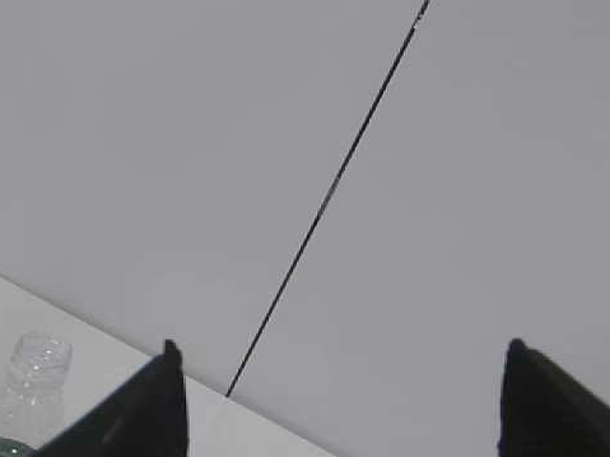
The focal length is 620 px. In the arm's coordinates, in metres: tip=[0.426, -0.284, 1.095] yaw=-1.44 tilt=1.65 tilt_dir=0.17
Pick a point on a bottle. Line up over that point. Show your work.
Bottle: pixel (4, 420)
Going straight down, the gripper lands: below the picture
Error right in the picture ≈ -0.104 m
Error up in the picture ≈ 0.206 m
Picture right, in the arm's axes = (cos(yaw), sin(yaw)) = (cos(-1.44), sin(-1.44)) = (0.130, -0.991)
Picture up, in the arm's axes = (-sin(yaw), cos(yaw)) = (0.991, 0.130)
Move = error right · picture right + error up · picture up = -0.104 · (0.130, -0.991) + 0.206 · (0.991, 0.130) = (0.191, 0.130) m
Target = tip + move = (0.426, -0.284) + (0.191, 0.130) = (0.617, -0.154) m
Length of the move = √(0.191² + 0.130²) = 0.231 m
Lined up before the move (within 0.02 m)? 0.231 ≥ 0.02, so no
